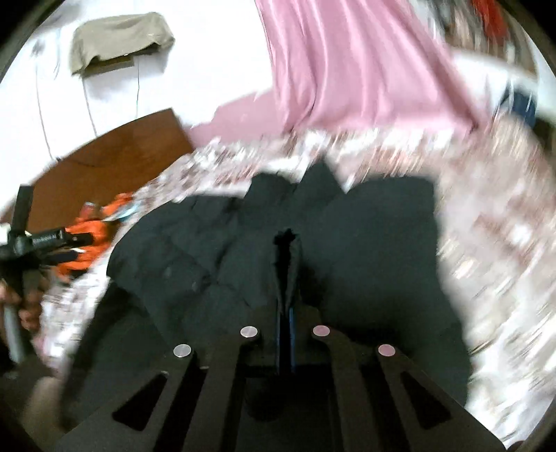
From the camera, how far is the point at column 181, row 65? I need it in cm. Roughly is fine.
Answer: 110
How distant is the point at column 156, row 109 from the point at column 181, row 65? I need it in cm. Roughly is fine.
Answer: 39
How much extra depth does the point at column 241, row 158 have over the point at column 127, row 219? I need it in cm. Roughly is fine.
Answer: 19
